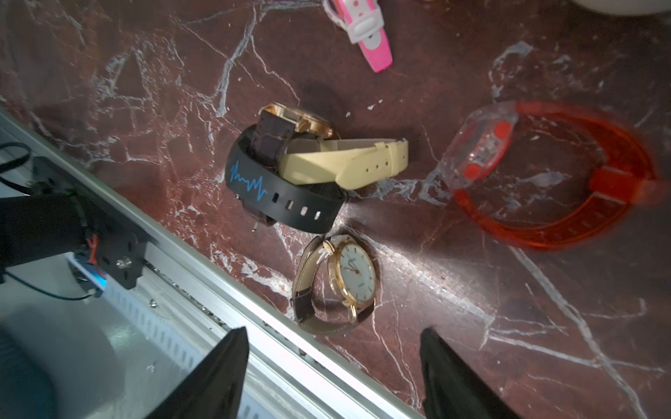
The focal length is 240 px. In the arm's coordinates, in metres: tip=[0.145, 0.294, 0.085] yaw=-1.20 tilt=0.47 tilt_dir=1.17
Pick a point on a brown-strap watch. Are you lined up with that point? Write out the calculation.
Brown-strap watch: pixel (352, 280)
Going straight down, the gripper lands at: (359, 286)
Gap right in the picture ~ -0.004 m
Gap up in the picture ~ 0.003 m
Picture right, in the arm's axes = (cos(yaw), sin(yaw)) = (cos(-1.20), sin(-1.20)) = (0.362, -0.932)
Picture up, in the arm's axes = (-sin(yaw), cos(yaw)) = (0.932, 0.362)
Move = gap right * picture right + gap up * picture up = -0.004 * (0.362, -0.932) + 0.003 * (0.932, 0.362) = (0.001, 0.005) m
Goal = tip + move = (0.145, 0.294) + (0.001, 0.005) = (0.146, 0.299) m
Length of the move = sqrt(0.001**2 + 0.005**2) = 0.005 m
Lined up (within 0.02 m)? 0.005 < 0.02, so yes
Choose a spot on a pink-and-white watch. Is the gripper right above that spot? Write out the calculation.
Pink-and-white watch: pixel (355, 15)
Going straight down, the gripper lands at: (359, 286)
Gap right in the picture ~ -0.003 m
Gap up in the picture ~ 0.135 m
Picture right, in the arm's axes = (cos(yaw), sin(yaw)) = (cos(-1.20), sin(-1.20)) = (0.362, -0.932)
Picture up, in the arm's axes = (-sin(yaw), cos(yaw)) = (0.932, 0.362)
Move = gap right * picture right + gap up * picture up = -0.003 * (0.362, -0.932) + 0.135 * (0.932, 0.362) = (0.125, 0.052) m
Goal = tip + move = (0.145, 0.294) + (0.125, 0.052) = (0.270, 0.346) m
Length of the move = sqrt(0.125**2 + 0.052**2) = 0.135 m
Lined up (within 0.02 m)? 0.135 >= 0.02, so no
